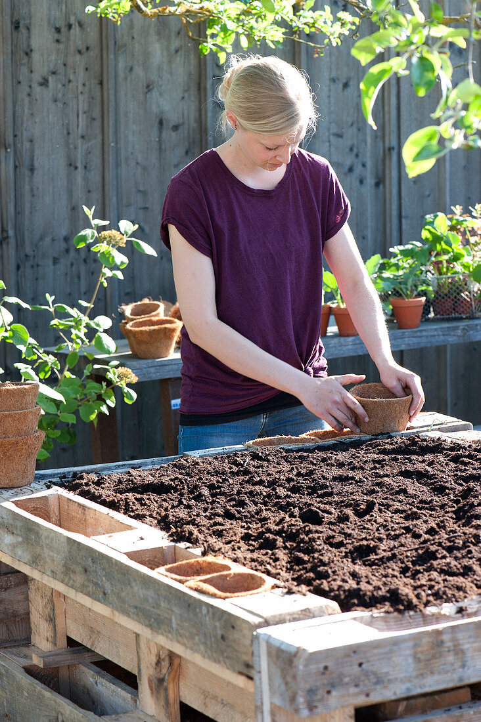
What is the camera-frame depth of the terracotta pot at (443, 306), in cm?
774.1
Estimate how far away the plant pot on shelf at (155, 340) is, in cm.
630.5
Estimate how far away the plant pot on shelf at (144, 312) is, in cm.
675.2
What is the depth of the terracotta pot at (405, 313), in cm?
733.2
